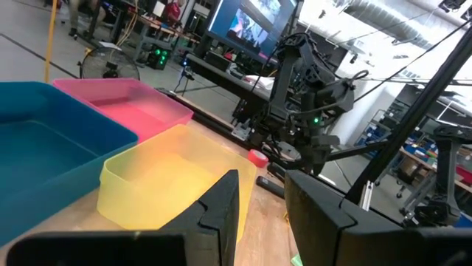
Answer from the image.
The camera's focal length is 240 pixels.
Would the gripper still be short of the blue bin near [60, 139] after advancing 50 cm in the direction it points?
no
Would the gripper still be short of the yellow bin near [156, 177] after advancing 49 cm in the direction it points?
no
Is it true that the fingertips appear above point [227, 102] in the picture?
no
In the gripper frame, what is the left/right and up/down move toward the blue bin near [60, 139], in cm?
left: 29.3 cm / down: 7.8 cm
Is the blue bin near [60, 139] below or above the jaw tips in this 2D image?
above
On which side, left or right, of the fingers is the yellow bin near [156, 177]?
left
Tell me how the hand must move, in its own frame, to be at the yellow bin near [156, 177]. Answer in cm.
left: 15.0 cm / down: 15.2 cm / forward: 26.3 cm
